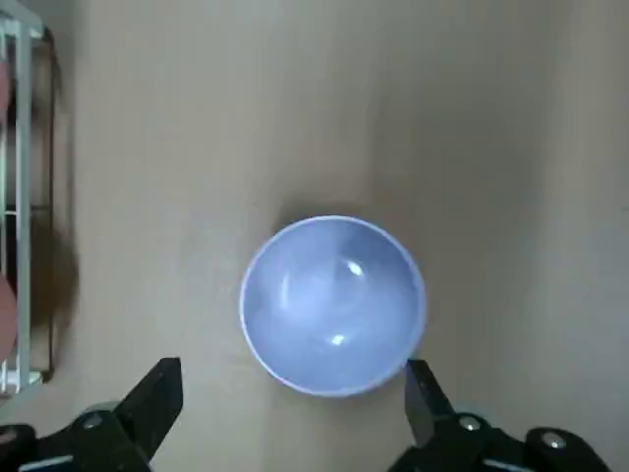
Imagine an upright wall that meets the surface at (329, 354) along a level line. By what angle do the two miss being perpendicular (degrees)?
About 44°.

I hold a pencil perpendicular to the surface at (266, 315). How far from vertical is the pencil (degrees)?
About 51°.

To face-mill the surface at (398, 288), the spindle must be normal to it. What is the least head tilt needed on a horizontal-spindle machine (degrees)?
About 38°.

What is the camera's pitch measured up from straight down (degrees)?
About 4°.

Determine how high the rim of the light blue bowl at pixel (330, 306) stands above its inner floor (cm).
About 3.9 centimetres.

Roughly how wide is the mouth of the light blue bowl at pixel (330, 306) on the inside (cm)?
About 12.9 centimetres.

